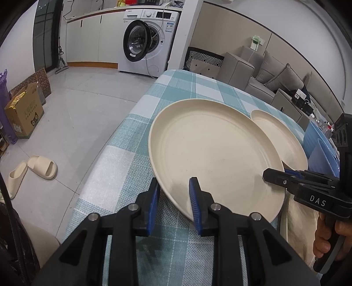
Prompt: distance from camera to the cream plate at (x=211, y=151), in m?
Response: 0.17 m.

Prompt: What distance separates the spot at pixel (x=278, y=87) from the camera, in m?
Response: 1.15 m.

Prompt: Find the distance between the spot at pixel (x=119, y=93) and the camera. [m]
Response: 1.10 m.

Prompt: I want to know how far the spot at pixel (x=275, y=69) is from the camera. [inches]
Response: 45 in.

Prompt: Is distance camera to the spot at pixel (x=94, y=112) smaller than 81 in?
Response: Yes.

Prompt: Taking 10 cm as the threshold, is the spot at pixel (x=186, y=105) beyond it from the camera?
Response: Yes.

